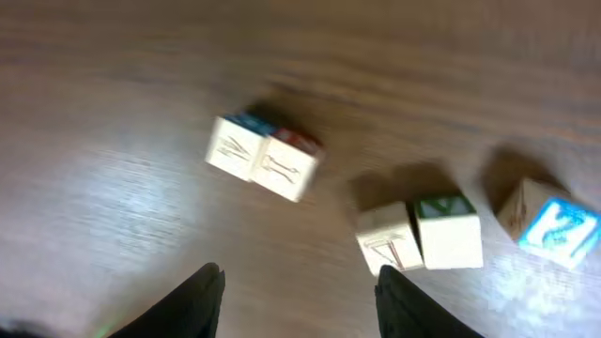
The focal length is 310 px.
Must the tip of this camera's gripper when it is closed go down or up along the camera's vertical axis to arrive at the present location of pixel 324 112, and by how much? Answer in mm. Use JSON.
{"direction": "up", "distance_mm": 70}

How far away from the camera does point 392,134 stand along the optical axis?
0.605 feet

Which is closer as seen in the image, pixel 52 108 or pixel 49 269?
pixel 52 108

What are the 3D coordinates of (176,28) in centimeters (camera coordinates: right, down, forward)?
(-8.0, -9.2, 19.9)

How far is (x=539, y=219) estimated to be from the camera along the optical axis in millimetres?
149

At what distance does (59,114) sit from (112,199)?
79 mm

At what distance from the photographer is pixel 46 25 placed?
22.3 cm

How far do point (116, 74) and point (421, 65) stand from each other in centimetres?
20.7

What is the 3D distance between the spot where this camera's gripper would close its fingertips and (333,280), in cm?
14.1

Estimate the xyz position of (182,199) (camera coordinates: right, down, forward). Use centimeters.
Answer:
(-9.0, 2.4, 23.7)

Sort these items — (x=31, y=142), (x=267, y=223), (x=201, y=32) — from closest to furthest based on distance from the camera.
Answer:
1. (x=201, y=32)
2. (x=267, y=223)
3. (x=31, y=142)

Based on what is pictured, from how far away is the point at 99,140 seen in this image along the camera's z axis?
24.1cm

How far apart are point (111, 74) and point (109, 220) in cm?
12.4

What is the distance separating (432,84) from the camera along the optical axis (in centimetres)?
17.1

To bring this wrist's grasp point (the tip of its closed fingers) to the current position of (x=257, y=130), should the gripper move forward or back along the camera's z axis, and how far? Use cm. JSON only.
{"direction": "forward", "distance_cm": 8.4}

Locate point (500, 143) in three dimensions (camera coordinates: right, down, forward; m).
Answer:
(0.114, -0.014, 0.171)

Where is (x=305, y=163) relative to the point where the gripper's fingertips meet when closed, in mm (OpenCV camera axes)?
(5, -37, 76)

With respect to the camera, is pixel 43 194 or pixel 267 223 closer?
pixel 267 223

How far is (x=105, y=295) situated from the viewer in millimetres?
293

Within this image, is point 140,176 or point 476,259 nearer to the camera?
point 476,259

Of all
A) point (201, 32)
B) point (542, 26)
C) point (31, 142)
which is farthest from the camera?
point (31, 142)

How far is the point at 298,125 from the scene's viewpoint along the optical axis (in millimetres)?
197

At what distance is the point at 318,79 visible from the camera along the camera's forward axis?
0.610 feet

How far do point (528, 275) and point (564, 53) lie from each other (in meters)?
0.130

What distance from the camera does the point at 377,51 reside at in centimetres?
17.4

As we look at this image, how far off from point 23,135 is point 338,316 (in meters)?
0.303

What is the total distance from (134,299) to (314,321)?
173 millimetres
